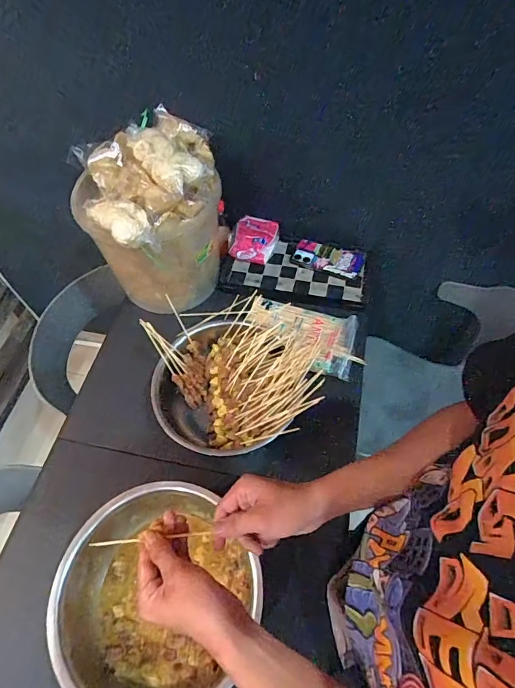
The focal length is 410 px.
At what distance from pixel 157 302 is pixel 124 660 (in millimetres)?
655

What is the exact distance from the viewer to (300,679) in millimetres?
355

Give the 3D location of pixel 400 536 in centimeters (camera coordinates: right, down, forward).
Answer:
(13.7, 18.4, 38.8)

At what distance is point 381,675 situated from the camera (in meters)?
0.343

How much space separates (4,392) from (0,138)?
2.998 ft

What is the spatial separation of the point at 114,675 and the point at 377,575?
48.0 cm

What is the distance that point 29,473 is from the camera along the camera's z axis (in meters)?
0.836

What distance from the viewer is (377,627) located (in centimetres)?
36.4

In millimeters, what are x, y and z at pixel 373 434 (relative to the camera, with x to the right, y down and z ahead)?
(310, 244, 1088)

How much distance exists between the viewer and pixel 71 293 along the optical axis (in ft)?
3.494

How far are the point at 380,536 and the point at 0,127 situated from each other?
1.241 meters

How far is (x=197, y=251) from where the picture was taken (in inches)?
33.37

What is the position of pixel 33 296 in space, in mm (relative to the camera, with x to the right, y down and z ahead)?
(-876, -187, 1589)

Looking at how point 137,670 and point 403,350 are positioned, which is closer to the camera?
point 137,670

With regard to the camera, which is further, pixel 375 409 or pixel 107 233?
pixel 375 409

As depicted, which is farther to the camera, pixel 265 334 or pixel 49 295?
pixel 49 295

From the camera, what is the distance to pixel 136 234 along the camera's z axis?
69.9 centimetres

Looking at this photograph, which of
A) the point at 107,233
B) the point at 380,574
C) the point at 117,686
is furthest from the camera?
the point at 107,233

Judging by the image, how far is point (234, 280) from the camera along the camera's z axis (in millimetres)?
990

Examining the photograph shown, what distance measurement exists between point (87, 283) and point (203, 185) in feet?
1.644

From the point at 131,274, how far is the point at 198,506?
47.4 centimetres

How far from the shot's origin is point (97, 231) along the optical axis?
0.747m

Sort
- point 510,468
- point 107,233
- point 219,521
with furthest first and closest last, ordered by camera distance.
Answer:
point 107,233 > point 219,521 > point 510,468
